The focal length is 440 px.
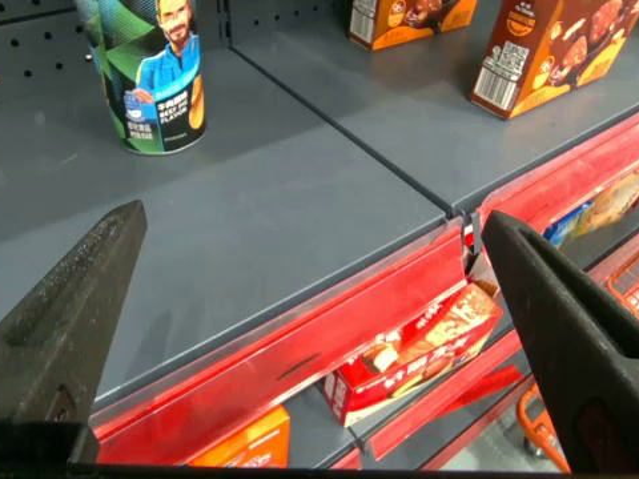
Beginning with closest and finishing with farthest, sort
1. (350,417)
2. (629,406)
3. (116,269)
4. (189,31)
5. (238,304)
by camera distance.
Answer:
(629,406) → (116,269) → (238,304) → (189,31) → (350,417)

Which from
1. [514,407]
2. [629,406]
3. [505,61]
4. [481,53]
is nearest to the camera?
[629,406]

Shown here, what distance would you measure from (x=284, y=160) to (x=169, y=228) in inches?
3.70

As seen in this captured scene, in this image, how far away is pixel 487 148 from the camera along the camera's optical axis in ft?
1.079

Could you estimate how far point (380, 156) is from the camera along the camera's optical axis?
31.5 cm

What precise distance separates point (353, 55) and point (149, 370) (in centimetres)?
34.2

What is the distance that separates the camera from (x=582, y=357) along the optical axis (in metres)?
0.090

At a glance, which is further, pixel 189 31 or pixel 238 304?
pixel 189 31

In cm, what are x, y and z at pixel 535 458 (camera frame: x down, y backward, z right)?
(49.8, -106.2, 48.6)

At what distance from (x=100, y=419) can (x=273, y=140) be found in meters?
0.212

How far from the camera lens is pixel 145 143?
287 mm

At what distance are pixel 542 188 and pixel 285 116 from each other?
186mm

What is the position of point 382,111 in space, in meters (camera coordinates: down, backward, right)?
(-0.100, -0.356, 0.047)

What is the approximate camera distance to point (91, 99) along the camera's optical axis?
0.342 meters

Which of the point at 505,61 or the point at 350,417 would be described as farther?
the point at 350,417

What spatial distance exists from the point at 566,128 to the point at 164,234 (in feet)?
0.991

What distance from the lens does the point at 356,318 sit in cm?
24.2

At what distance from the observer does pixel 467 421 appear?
3.339 ft

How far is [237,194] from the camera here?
275mm

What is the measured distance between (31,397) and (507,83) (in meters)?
0.354

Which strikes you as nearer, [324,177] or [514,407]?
[324,177]

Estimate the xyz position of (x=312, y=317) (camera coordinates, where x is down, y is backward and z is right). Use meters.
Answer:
(0.039, -0.224, -0.005)

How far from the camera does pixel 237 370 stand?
0.673ft
